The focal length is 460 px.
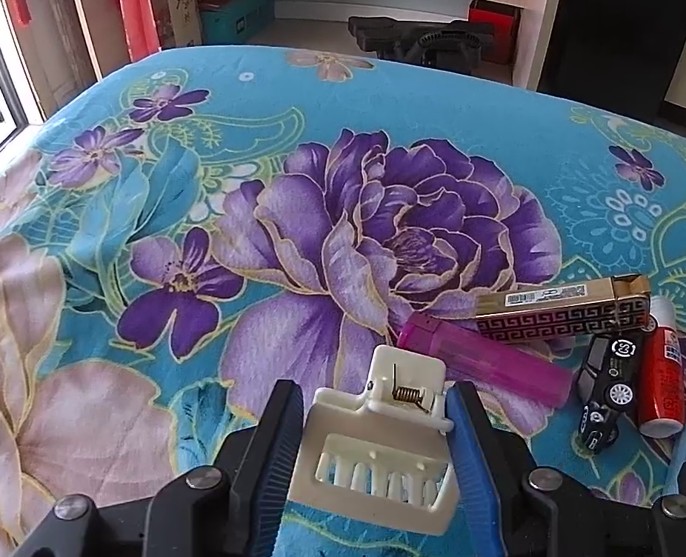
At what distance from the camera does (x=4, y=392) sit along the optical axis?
0.177 metres

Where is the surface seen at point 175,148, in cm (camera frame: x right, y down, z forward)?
(-11.7, -9.0, 29.4)

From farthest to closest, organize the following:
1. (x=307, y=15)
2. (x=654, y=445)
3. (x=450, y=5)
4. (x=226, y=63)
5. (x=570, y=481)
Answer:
(x=307, y=15) → (x=450, y=5) → (x=226, y=63) → (x=654, y=445) → (x=570, y=481)

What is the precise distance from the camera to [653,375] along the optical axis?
0.170 meters

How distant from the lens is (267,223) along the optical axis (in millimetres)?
246

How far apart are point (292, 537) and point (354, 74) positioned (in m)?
0.334

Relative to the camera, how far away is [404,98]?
327mm

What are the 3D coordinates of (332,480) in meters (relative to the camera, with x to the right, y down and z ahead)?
(-0.003, 0.058, 0.121)

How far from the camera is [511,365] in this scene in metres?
0.186

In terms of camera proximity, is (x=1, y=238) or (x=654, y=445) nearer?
(x=654, y=445)

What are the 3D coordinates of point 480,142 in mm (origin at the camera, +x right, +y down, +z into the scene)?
(93, -93, 291)

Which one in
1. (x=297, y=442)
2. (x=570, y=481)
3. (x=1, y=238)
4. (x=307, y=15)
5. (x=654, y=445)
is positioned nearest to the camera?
(x=570, y=481)

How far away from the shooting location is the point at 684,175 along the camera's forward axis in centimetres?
27.0

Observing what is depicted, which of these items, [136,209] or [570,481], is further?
[136,209]

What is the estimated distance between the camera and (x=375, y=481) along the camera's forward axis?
120mm

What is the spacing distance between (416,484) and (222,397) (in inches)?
3.86

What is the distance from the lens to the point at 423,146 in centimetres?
29.0

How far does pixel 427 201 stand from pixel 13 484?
26.6 cm

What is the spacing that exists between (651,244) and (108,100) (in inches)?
17.22

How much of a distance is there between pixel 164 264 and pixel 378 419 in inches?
6.23

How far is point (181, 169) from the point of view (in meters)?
0.278

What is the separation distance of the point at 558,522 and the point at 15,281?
270mm

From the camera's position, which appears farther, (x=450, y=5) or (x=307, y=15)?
(x=307, y=15)
